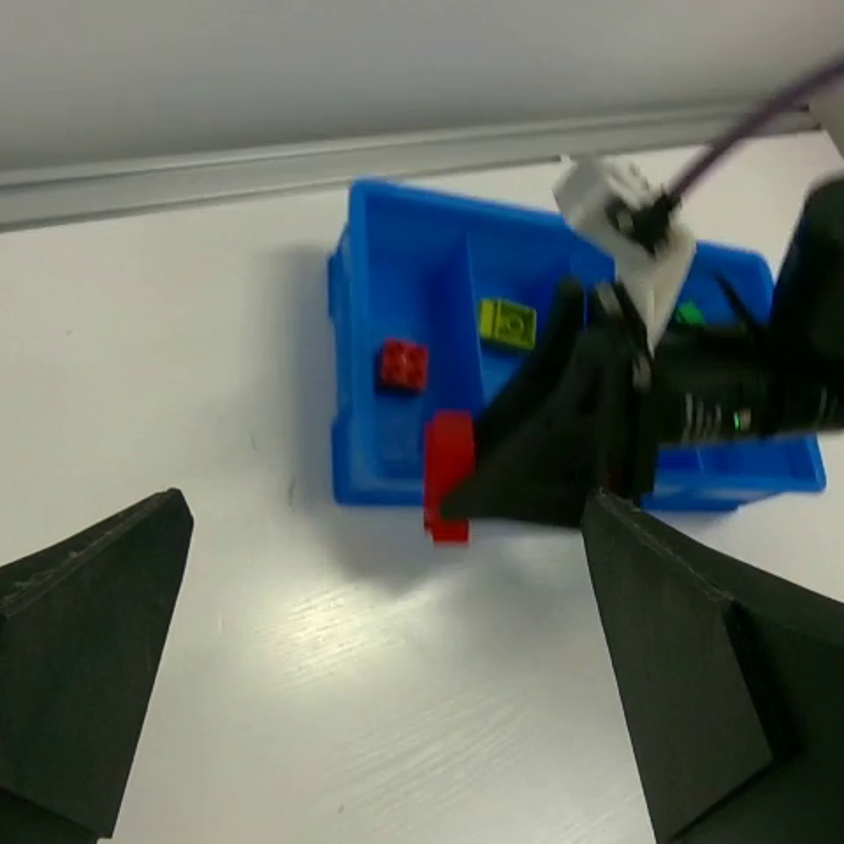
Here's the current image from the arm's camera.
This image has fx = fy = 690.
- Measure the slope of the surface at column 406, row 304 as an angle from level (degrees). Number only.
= 12
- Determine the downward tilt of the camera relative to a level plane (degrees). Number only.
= 61
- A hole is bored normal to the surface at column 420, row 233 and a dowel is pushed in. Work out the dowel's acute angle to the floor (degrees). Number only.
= 13
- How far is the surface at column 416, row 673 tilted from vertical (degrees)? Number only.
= 90
